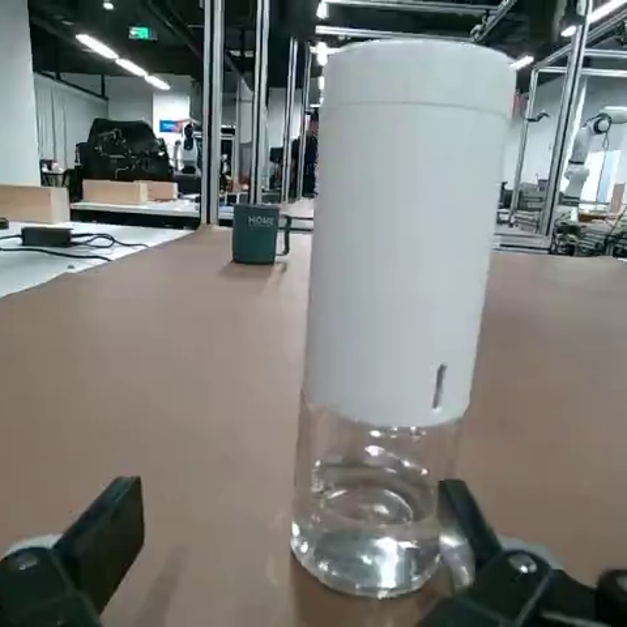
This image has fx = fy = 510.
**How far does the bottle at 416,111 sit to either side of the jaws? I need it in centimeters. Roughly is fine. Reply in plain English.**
Best guess: 3 cm to the right.

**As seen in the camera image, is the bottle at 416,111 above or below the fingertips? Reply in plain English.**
In the camera image, the bottle at 416,111 is above the fingertips.

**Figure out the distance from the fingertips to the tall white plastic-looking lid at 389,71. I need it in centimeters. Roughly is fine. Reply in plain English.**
The gap is 12 cm.

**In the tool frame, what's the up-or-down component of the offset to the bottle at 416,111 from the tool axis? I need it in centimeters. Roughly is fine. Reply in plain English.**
Looks like 11 cm up.

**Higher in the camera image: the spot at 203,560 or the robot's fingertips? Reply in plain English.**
The robot's fingertips are higher in the camera image.

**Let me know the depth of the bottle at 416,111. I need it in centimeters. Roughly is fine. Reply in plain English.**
Around 14 cm.

